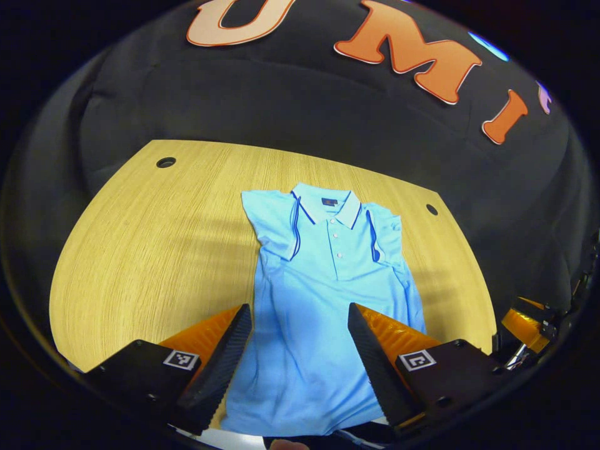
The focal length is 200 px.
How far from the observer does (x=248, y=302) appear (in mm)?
273

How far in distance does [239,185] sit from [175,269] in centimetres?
25.5

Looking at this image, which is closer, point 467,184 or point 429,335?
point 429,335

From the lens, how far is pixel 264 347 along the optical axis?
0.751 feet

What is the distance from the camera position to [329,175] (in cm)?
55.7

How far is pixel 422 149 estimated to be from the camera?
0.517 meters

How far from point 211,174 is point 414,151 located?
2.005ft

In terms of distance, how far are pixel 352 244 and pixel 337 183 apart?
22.9 cm

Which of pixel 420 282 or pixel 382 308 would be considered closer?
pixel 382 308

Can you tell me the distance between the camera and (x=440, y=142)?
1.557ft

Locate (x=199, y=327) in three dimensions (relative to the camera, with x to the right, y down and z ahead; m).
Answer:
(-0.066, 0.076, 0.103)

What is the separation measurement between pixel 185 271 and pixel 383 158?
640 mm

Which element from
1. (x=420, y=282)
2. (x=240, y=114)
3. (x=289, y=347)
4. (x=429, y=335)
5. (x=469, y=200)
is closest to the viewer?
(x=289, y=347)

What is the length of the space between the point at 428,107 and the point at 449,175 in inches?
13.64

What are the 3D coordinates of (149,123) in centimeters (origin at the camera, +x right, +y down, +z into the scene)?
(-48.9, -38.0, 42.5)

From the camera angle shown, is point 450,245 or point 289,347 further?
point 450,245

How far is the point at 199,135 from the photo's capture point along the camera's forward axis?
1.678 feet

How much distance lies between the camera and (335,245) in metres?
0.385

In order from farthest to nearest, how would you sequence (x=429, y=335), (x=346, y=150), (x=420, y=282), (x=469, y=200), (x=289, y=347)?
(x=469, y=200) → (x=346, y=150) → (x=420, y=282) → (x=429, y=335) → (x=289, y=347)

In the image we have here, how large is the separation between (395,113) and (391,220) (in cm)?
34.0

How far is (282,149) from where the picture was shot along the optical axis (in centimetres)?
57.6

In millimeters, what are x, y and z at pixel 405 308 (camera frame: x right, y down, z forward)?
(205, 183, 318)

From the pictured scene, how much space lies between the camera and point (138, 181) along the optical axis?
36.7 cm
